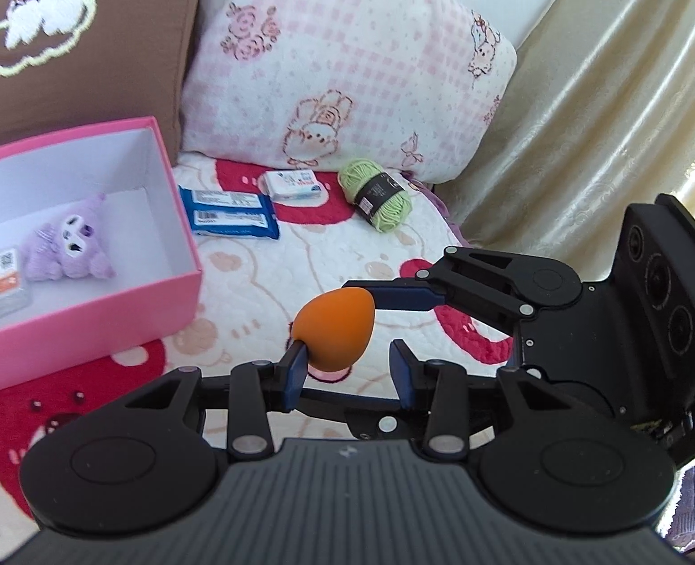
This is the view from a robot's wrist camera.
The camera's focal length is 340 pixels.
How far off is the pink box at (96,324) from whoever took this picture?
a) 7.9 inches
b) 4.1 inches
a

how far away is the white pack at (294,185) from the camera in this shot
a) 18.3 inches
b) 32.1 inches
a

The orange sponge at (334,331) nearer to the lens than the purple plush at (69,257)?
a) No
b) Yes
b

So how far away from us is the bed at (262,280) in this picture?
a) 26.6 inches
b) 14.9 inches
b

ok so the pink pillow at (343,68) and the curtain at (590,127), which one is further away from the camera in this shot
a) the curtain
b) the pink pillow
a

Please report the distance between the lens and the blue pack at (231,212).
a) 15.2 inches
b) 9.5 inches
a

